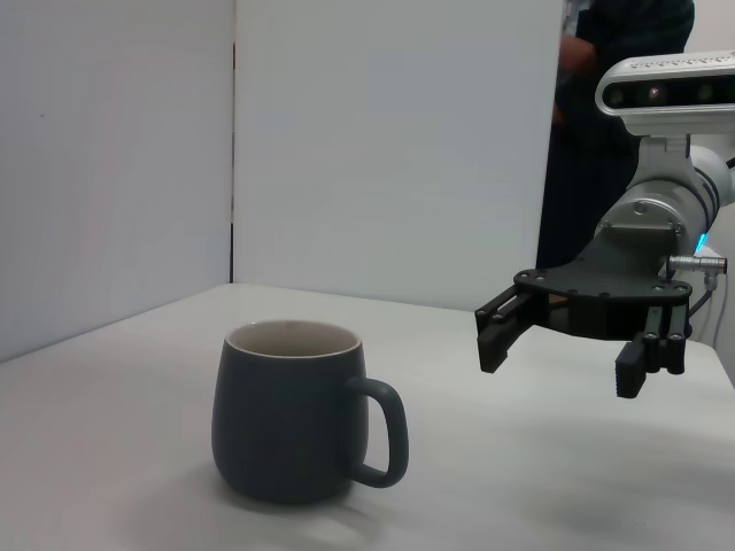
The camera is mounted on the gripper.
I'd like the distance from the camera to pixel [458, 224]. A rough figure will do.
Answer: 33 in
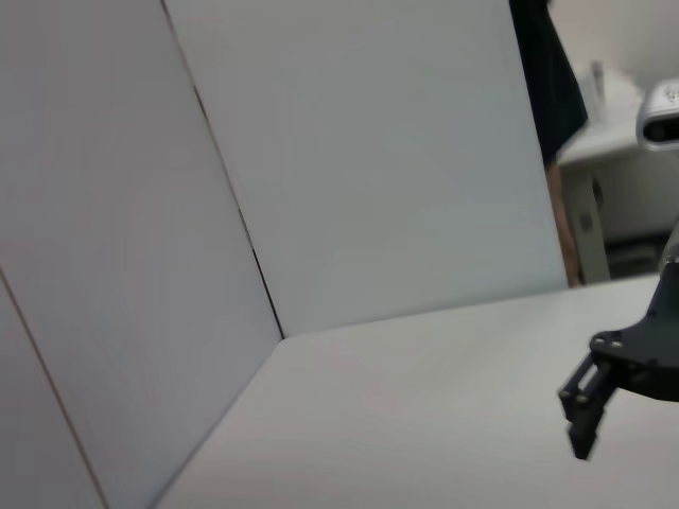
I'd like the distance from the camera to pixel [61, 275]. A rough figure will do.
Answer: 22 in
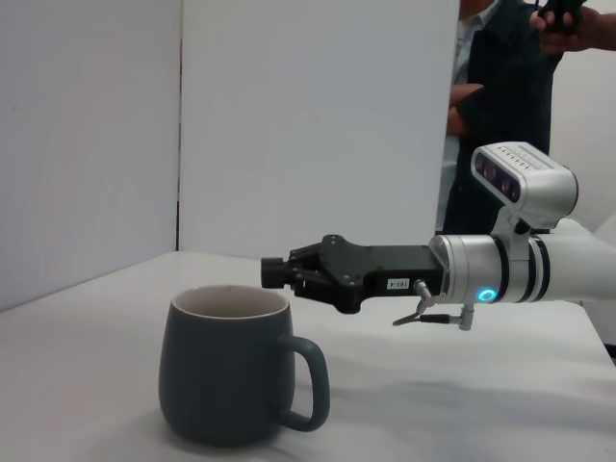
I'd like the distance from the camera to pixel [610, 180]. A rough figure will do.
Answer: 69 in
